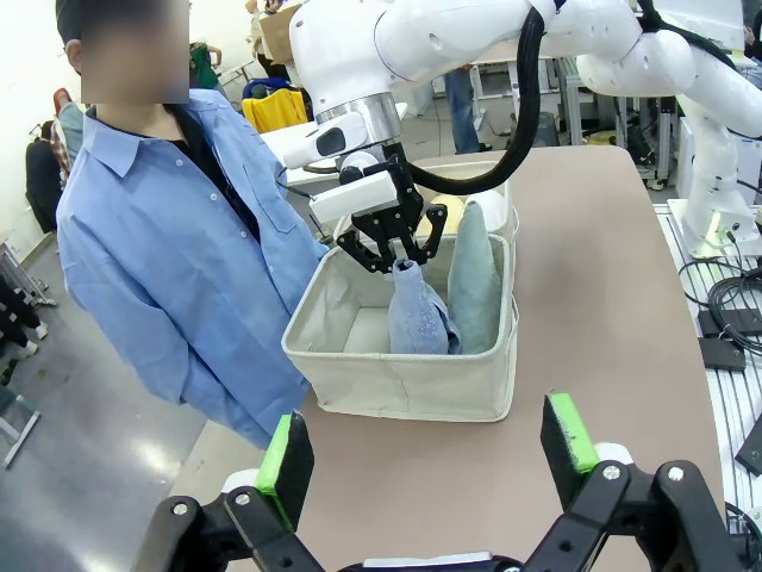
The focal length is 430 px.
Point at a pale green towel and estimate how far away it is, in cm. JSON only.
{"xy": [476, 280], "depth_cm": 53.4}
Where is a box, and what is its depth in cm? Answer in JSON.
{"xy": [405, 386], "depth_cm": 51.8}
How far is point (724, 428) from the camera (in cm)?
52.6
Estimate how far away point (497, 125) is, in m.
3.373
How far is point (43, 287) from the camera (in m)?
3.502
